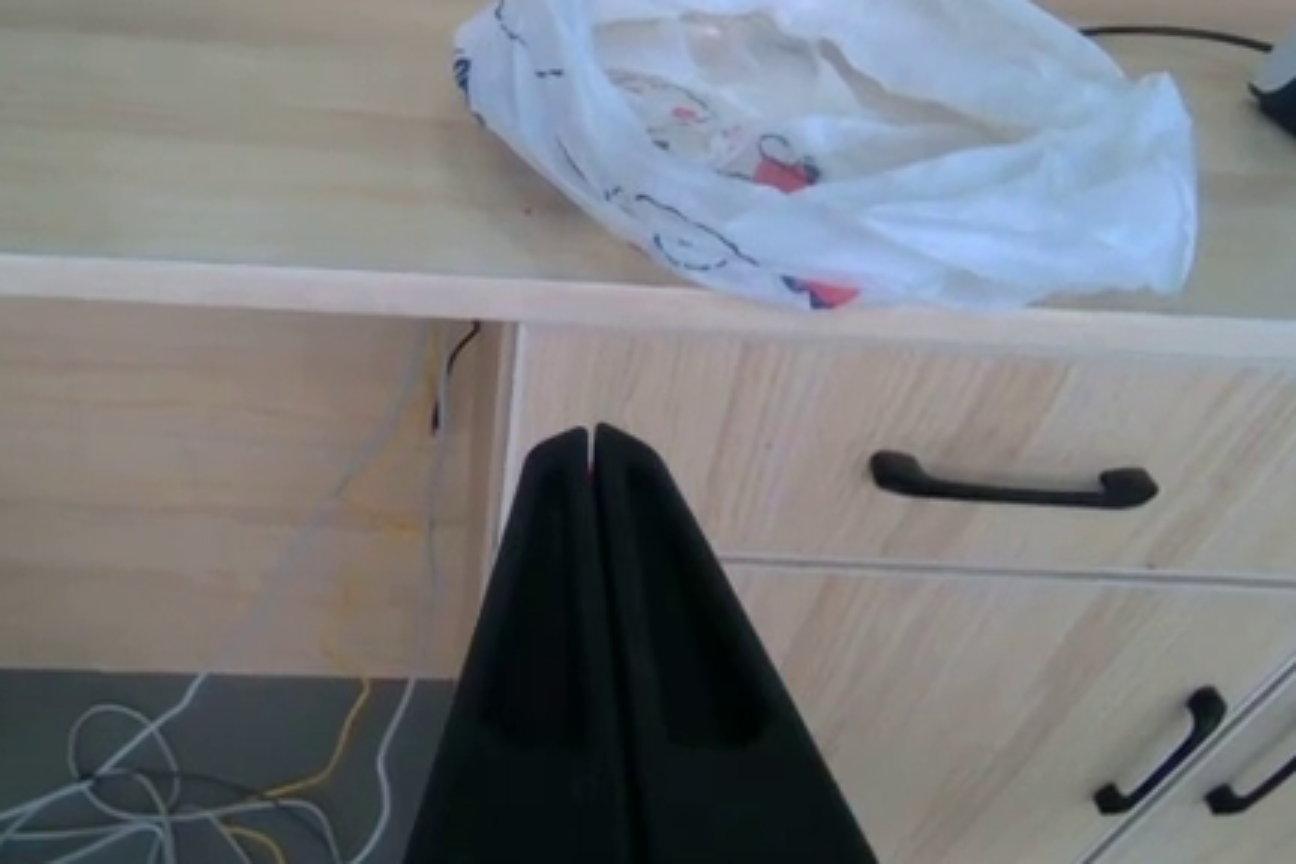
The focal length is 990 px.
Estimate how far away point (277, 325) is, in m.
0.92
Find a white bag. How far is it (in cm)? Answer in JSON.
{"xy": [805, 106], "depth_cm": 48.4}
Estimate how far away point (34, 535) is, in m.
1.09
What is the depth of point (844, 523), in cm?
45.0
